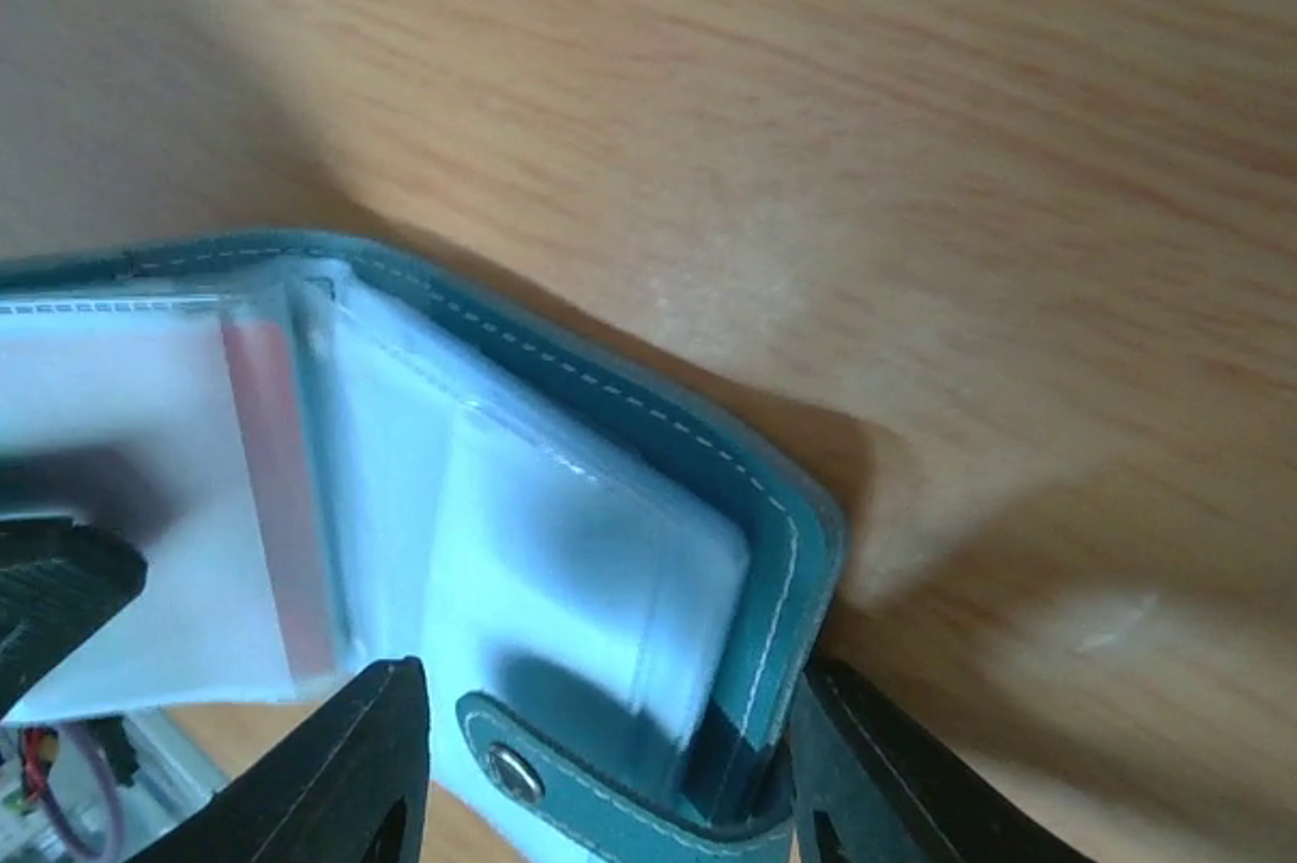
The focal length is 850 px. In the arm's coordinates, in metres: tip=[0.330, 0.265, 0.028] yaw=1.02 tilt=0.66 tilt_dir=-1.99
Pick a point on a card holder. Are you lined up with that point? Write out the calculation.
Card holder: at (688, 834)
Spot straight below the gripper: (630, 680)
Error right in the picture ≈ 0.010 m
Error up in the picture ≈ -0.016 m
Picture right, in the arm's axes = (cos(yaw), sin(yaw)) = (cos(1.02), sin(1.02)) = (0.523, 0.852)
Picture up, in the arm's axes = (-sin(yaw), cos(yaw)) = (-0.852, 0.523)
Move = error right × picture right + error up × picture up = 0.010 × (0.523, 0.852) + (-0.016) × (-0.852, 0.523) = (0.019, 0.000) m
New position = tip + move = (0.330, 0.265) + (0.019, 0.000) = (0.349, 0.265) m
Distance to move = √(0.019² + 0.000²) = 0.019 m
Lined up (within 0.02 m)? 0.019 < 0.02, so yes
